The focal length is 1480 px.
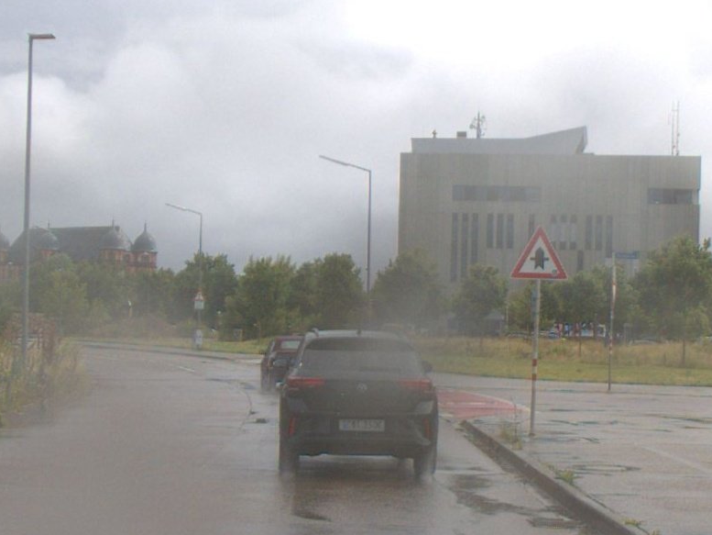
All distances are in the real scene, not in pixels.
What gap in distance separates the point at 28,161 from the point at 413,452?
22.3 meters

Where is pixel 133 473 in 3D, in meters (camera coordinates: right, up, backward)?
(-2.41, -2.13, -16.09)

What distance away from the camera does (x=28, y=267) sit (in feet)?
117

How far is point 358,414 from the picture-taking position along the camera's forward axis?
50.7 feet

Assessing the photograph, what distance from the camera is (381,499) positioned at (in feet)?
50.8

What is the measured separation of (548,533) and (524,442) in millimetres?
7880

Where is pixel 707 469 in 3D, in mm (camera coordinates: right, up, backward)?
(3825, -2091, -15946)

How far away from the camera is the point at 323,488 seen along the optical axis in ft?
50.5

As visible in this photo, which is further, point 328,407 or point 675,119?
point 675,119

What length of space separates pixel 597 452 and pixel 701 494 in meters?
4.58

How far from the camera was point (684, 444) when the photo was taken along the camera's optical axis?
1936 centimetres

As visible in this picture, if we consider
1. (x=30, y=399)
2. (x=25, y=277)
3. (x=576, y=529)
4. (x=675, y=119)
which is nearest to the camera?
(x=576, y=529)

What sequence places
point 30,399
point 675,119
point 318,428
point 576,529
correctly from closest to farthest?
point 576,529, point 318,428, point 675,119, point 30,399

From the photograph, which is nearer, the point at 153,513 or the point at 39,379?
the point at 153,513

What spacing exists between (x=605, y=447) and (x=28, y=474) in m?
7.34

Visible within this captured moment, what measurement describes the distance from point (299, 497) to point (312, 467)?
337mm

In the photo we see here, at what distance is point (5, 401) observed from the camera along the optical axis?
26045 millimetres

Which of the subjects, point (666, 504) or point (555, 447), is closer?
point (666, 504)

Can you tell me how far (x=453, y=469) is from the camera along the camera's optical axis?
15697 mm

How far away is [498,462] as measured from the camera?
60.6 ft

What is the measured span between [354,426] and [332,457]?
40 cm

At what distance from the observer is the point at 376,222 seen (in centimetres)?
2125

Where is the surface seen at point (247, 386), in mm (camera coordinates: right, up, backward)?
(-1137, -1198, -15578)
